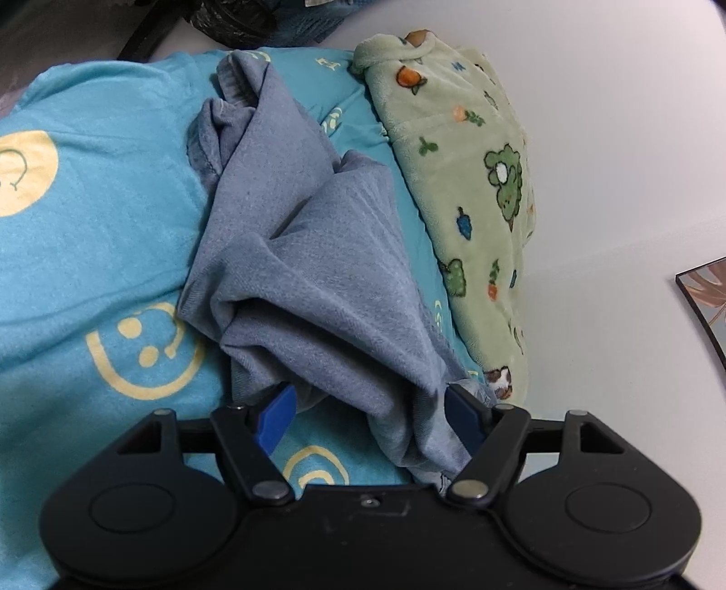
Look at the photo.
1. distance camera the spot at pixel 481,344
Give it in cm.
64.8
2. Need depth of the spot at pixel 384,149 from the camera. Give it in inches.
20.3
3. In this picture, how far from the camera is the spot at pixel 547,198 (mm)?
1120
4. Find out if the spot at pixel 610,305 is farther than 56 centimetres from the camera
Yes.
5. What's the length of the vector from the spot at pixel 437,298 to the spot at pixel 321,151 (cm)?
34.9
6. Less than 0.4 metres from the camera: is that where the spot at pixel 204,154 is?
Yes.
